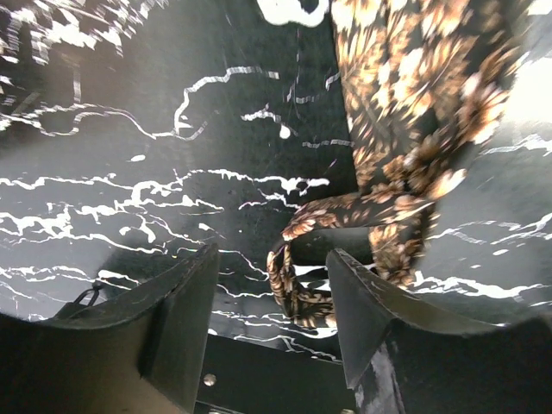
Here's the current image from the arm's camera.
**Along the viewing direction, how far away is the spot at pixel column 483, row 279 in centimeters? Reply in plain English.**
The spot at pixel column 483, row 279 sits about 19.4 cm away.

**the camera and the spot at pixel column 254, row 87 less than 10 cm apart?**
no

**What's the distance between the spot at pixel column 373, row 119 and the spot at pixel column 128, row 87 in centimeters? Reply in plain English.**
Approximately 12.9 cm.

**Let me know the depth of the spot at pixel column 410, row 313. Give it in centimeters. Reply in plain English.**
About 8.0 cm from the camera.

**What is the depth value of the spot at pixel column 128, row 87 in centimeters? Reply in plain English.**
Around 17.9 cm.

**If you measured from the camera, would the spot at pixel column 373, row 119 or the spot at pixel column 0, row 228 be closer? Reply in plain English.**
Should be the spot at pixel column 373, row 119.

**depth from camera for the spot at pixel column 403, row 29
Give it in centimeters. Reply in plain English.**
That's 13.2 cm.

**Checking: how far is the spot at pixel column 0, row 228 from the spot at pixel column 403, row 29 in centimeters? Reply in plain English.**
approx 34.2 cm

